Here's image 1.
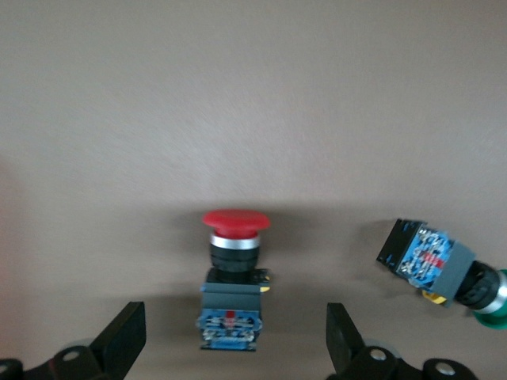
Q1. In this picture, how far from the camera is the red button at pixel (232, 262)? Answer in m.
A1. 0.172

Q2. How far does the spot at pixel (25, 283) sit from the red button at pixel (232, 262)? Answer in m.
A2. 0.135

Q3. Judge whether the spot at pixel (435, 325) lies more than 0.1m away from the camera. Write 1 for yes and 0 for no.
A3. 1

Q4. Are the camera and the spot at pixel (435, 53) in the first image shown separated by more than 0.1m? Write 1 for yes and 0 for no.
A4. 1

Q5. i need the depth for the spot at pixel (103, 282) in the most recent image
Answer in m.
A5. 0.194

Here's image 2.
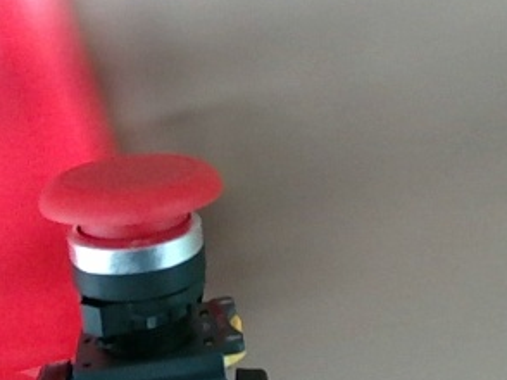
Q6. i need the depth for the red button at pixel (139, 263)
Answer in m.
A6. 0.142

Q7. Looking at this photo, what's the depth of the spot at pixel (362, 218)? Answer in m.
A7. 0.304

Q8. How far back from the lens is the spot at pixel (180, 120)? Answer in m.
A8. 0.275

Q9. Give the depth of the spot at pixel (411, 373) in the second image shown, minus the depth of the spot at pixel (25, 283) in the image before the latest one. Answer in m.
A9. 0.143

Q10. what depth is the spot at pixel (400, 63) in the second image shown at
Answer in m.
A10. 0.283

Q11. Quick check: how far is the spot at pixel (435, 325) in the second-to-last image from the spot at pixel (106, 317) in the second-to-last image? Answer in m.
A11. 0.217

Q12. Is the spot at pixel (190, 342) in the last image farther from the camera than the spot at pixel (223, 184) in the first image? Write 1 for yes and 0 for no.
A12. 0

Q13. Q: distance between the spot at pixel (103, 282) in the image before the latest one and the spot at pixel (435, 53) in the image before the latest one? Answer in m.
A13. 0.262

